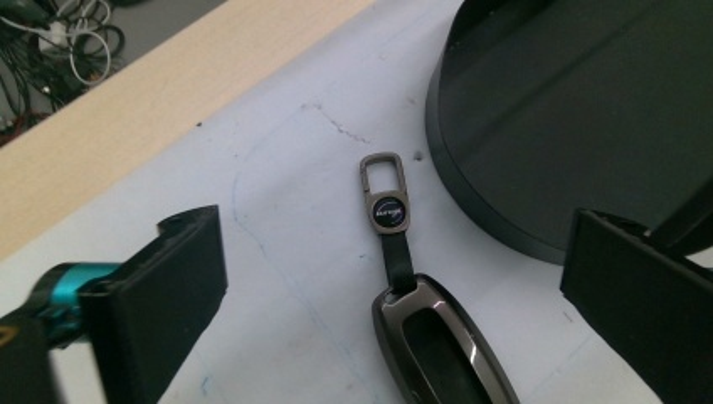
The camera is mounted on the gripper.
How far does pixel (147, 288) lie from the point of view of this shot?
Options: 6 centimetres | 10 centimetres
6 centimetres
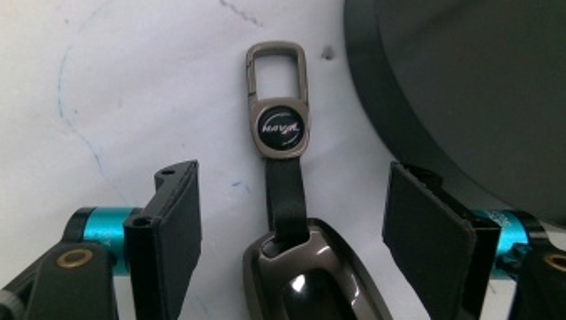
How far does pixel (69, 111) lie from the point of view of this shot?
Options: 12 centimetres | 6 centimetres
12 centimetres
